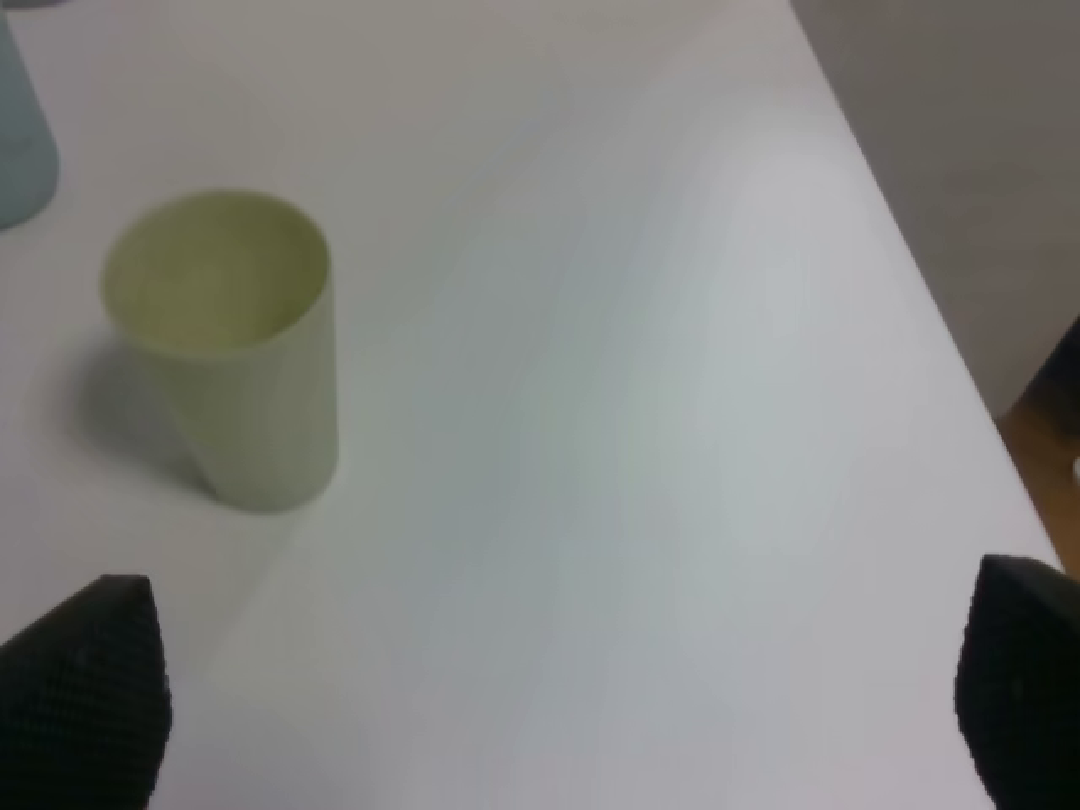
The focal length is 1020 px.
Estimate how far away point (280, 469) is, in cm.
36.5
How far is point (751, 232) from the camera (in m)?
0.517
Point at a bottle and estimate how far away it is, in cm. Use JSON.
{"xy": [27, 147], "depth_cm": 45.4}
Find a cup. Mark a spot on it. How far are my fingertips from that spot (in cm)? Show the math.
Where the fingertips would meet: at (564, 662), depth ~ 12.0 cm
Cup: at (215, 282), depth ~ 35.6 cm
Ahead = object depth - fingertip depth = 35.6 - 12.0 = 23.6 cm
Right of the fingertips ~ -11.6 cm
Down from the fingertips ~ -7.3 cm
Straight-line distance = sqrt(ahead**2 + right**2 + down**2) = sqrt(23.6**2 + (-11.6)**2 + (-7.3)**2) = 27.3 cm
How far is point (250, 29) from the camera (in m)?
0.581
